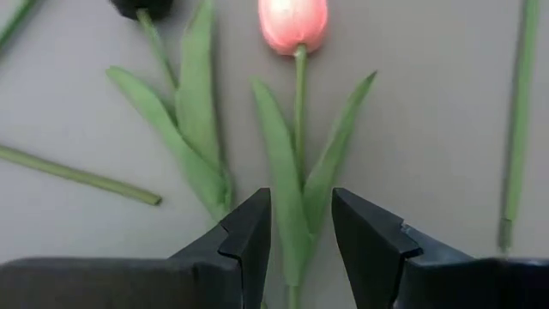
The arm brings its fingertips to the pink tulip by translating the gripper 3 millimeters left, 71 millimeters up and 35 millimeters forward.
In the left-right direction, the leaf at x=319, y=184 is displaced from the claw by 10 millimeters right.
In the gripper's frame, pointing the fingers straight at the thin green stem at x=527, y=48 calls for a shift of 130 millimeters right and 60 millimeters up.
